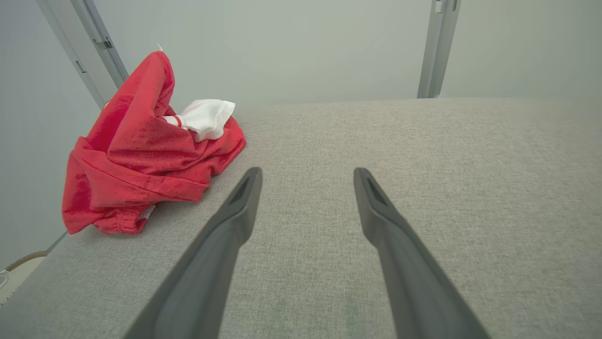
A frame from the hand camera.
Tell me how far into the scene the surface at (58, 162) sits, measured from the camera. Measure in centimeters. A rough figure will do. Reply in plain English.
The surface at (58, 162) has a depth from the camera of 65 cm.

What's the distance between the garment near (136, 155) and the surface at (58, 162)? Measure in centimeters. A rough figure will do. Reply in plain English.
Measured point to point, the garment near (136, 155) and the surface at (58, 162) are 72 cm apart.

hey which is further back, the surface at (320, 38) or the garment near (136, 155)
Reply in plain English.
Given the surface at (320, 38) and the garment near (136, 155), the farther one from the lens is the surface at (320, 38).

